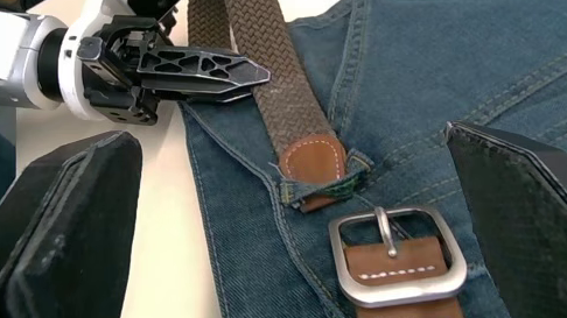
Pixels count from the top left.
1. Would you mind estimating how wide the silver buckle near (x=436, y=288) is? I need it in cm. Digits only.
4.1
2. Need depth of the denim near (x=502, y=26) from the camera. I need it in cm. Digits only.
24.5
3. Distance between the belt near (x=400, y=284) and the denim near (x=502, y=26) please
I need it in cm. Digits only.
16.0
